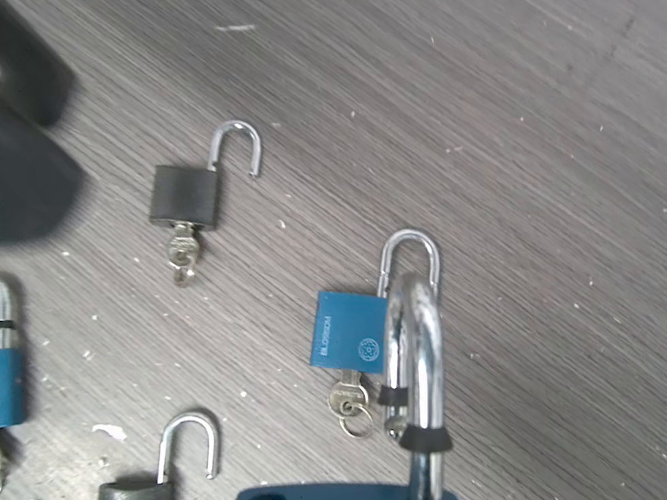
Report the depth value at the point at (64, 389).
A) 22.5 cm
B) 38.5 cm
A
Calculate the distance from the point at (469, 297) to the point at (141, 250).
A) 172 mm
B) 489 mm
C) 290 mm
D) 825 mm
A
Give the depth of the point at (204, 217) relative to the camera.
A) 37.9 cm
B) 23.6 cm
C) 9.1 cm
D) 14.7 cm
B
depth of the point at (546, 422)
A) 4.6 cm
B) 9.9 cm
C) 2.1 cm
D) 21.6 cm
D
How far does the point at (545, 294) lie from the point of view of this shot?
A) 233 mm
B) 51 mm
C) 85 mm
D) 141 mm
A
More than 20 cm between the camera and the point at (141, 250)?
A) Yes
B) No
A
